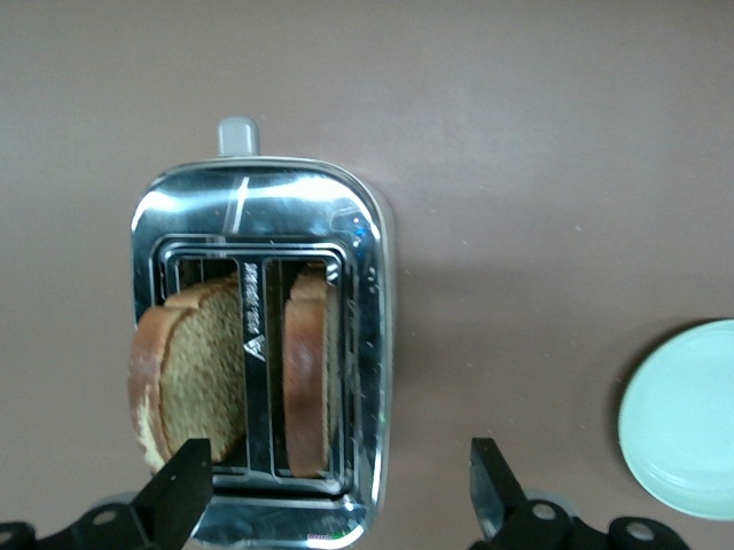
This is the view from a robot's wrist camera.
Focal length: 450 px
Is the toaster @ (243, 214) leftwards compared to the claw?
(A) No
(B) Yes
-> B
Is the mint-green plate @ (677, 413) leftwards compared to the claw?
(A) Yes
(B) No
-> B
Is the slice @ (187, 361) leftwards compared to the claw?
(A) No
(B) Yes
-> B
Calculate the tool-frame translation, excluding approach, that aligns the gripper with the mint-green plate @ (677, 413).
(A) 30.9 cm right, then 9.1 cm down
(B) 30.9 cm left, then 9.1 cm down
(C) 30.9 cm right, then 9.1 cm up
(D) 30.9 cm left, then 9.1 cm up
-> A
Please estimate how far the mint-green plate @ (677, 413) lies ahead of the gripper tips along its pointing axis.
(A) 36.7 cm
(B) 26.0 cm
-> B
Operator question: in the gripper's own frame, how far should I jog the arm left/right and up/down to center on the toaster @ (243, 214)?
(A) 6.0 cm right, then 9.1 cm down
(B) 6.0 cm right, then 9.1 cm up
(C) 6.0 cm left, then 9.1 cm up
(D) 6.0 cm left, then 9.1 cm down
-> C
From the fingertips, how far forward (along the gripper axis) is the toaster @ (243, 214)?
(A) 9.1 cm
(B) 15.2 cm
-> A
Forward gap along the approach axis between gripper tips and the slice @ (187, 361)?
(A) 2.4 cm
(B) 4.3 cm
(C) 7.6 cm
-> C
